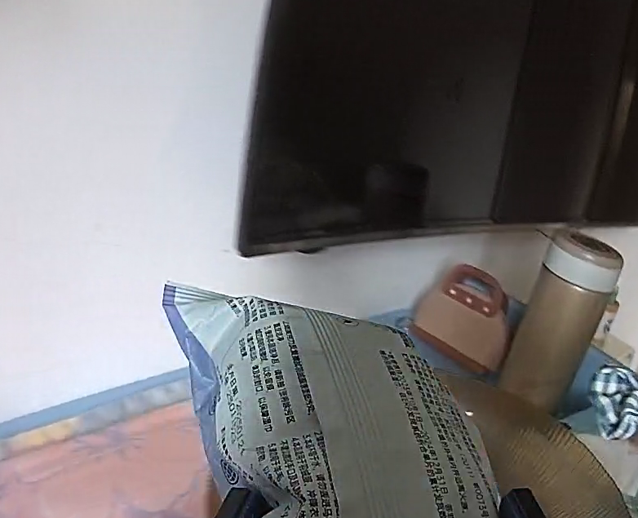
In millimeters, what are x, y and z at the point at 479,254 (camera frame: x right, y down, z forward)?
(229, -11, 700)

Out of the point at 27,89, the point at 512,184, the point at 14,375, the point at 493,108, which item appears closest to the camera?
the point at 27,89

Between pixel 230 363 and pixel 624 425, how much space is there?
0.146 m

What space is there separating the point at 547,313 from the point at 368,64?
25.4 cm

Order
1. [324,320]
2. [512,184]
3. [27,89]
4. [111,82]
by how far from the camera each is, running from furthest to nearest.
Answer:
[512,184]
[111,82]
[27,89]
[324,320]

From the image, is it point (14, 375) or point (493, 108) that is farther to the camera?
point (493, 108)

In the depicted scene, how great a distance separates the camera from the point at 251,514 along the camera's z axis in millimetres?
93

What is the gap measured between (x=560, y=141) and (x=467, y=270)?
0.189 m

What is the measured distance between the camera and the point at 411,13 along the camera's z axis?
1.111 ft

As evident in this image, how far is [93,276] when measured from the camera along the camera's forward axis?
0.385 metres

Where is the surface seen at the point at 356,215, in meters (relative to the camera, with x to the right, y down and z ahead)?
(0.028, -0.034, 0.391)

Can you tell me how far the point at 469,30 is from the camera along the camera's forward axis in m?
0.376

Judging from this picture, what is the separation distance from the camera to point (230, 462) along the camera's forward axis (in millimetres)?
106

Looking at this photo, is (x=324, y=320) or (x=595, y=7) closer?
(x=324, y=320)

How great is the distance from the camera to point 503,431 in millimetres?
349

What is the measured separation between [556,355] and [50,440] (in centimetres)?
44.2

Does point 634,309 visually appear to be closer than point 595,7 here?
No

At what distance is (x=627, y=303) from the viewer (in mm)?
1340

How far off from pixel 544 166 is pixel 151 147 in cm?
40.5

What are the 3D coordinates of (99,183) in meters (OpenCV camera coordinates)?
(-0.168, -0.065, 0.360)

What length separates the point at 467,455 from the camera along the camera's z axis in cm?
11.0

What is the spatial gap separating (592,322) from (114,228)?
410 millimetres
